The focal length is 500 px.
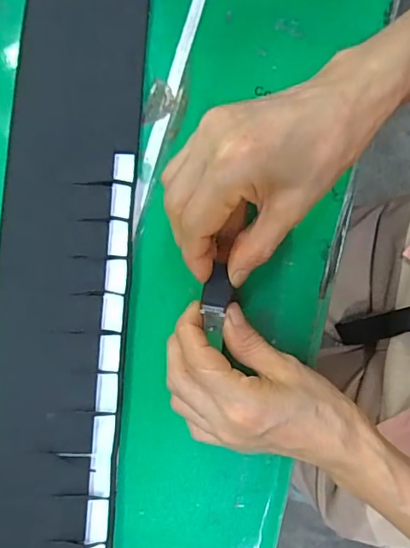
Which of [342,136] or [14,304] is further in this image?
[14,304]

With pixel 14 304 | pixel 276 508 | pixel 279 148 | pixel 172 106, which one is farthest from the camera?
pixel 172 106

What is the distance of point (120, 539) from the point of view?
0.311 metres

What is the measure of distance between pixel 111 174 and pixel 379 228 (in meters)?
0.271

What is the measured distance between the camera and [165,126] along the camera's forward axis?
41.8 centimetres

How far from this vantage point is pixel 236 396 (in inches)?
9.94

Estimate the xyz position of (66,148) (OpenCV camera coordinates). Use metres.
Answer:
(-0.103, -0.089, 0.403)

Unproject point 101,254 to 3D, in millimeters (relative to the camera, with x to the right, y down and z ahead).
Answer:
(-74, -11, 375)

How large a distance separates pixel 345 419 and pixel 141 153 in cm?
25.4

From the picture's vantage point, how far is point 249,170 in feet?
0.795

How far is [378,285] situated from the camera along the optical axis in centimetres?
49.9

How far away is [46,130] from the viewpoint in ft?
1.334

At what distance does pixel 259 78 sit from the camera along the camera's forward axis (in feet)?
1.404

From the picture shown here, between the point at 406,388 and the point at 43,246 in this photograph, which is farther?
the point at 406,388

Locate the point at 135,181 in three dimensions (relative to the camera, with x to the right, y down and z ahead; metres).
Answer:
(-0.051, -0.065, 0.396)

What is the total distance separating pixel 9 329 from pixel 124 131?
6.84 inches

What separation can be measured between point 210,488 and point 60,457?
0.103 m

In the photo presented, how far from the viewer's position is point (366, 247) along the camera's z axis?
517mm

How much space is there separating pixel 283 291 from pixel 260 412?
0.424ft

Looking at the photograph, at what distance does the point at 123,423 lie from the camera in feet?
1.095

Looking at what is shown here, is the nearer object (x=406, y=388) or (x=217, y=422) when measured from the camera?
(x=217, y=422)

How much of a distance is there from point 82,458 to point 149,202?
19.1cm

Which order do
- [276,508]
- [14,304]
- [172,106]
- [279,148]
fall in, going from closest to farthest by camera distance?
[279,148] → [276,508] → [14,304] → [172,106]
